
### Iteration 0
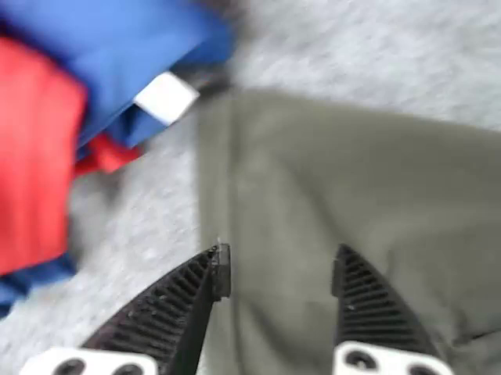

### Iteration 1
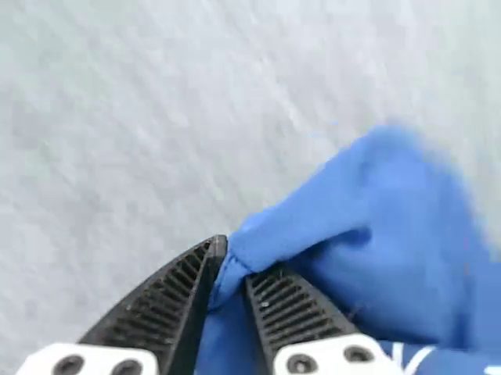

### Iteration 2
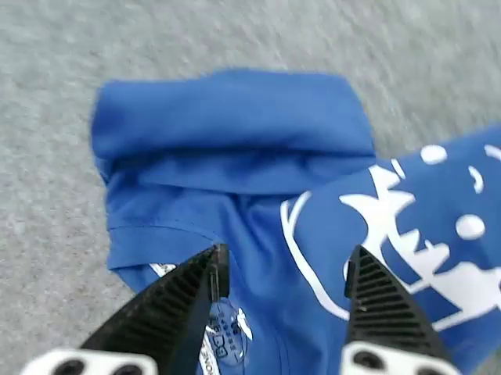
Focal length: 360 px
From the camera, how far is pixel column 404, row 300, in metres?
0.093 meters.

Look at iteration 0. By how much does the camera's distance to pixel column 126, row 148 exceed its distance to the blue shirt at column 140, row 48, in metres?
0.040 meters.

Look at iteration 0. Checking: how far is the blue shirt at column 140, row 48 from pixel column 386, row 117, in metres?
0.114 meters.

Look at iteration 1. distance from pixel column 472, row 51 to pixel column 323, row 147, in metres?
0.121 meters.

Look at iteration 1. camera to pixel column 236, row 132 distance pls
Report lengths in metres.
0.201 meters.

